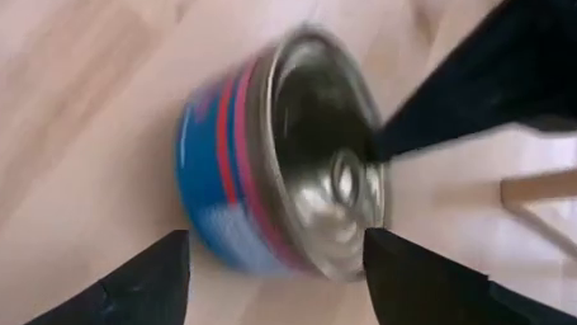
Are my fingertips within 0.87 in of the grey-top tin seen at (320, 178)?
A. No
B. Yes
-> A
